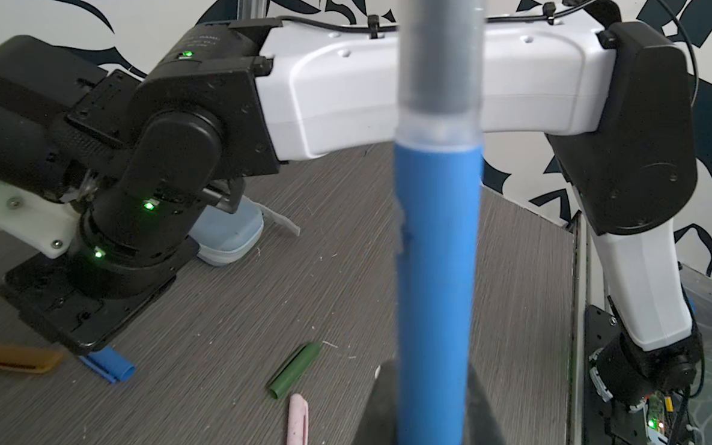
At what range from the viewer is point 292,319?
1.524 feet

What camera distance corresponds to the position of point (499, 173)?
735mm

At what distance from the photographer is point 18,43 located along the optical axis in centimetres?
22.4

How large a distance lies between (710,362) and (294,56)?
69.1 centimetres

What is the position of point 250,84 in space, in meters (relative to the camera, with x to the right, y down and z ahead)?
(-0.047, -0.061, 0.188)

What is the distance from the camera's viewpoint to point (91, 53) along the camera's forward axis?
603 millimetres

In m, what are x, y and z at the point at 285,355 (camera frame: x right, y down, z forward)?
(-0.065, 0.119, 0.440)

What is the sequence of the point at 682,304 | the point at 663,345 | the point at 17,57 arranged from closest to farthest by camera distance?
1. the point at 17,57
2. the point at 682,304
3. the point at 663,345

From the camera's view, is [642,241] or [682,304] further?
[682,304]

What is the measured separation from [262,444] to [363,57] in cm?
32.6

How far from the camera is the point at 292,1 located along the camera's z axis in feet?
2.453

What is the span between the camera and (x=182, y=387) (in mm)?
407

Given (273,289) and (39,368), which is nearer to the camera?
(39,368)

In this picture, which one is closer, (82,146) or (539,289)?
(82,146)

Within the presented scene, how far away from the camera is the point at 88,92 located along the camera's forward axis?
0.755 feet

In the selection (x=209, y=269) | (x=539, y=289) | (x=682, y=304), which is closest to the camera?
(x=682, y=304)

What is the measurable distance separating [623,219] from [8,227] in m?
0.402

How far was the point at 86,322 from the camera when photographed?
0.295m

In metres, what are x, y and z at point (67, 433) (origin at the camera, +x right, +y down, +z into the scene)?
(-0.212, 0.143, 0.374)

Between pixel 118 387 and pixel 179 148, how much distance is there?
0.278 meters

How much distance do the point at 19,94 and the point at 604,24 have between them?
29.6 cm

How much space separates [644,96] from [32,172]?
316 mm

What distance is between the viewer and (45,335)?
0.294 metres
